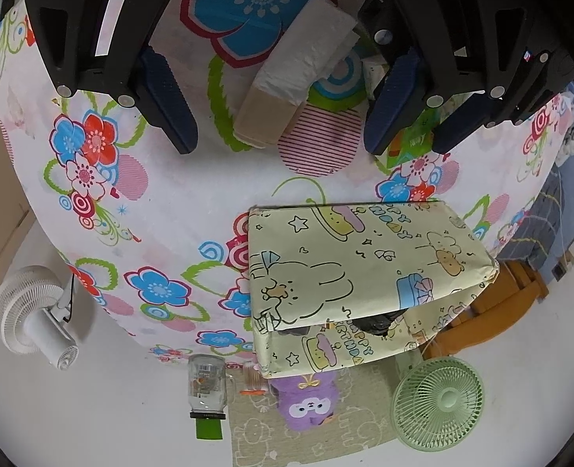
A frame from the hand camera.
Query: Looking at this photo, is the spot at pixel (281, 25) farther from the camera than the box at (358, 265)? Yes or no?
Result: no
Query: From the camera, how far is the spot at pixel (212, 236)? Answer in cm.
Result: 20.1 centimeters
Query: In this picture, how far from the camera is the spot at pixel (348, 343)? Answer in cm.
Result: 24.9 centimeters
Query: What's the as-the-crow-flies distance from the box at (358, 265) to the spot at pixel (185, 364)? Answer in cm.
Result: 54.4 centimeters
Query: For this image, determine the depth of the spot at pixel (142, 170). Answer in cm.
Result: 14.5 centimeters
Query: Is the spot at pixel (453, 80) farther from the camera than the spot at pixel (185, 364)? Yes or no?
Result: no
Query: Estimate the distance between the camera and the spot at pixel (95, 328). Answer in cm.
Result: 53.4 centimeters
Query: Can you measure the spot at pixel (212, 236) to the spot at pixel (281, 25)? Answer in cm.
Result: 16.8 centimeters
